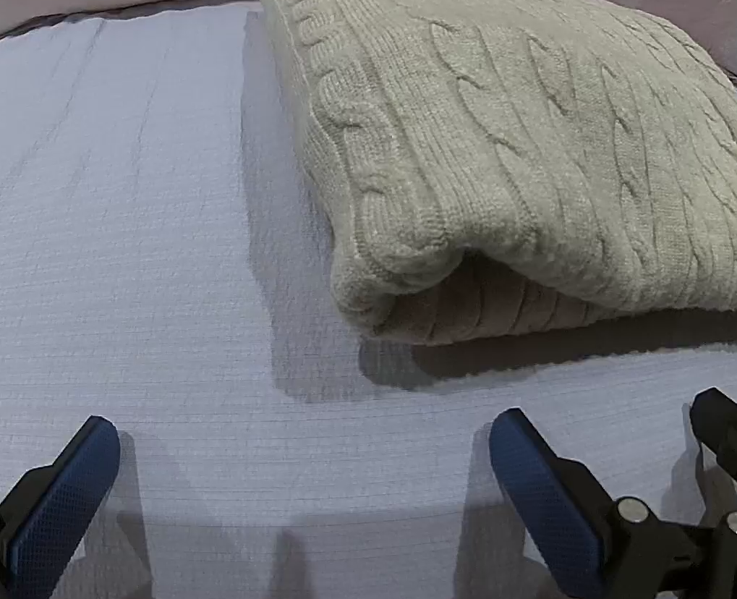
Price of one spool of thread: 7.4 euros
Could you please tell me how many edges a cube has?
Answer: Twelve edges
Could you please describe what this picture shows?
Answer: A folded, cream-coloured cable-knit item lies on a pale, finely textured fabric surface, with dark gripper fingers with blue pads visible along the bottom edge.
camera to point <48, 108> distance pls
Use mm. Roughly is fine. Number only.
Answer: 167
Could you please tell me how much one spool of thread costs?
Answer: One spool of thread costs 7.4 euros.
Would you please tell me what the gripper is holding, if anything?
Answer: Nothing; it's empty.
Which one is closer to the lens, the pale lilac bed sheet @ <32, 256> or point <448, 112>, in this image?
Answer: point <448, 112>
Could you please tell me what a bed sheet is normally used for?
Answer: It is normally used to cover a mattress so that it is clean and comfortable to sleep on.
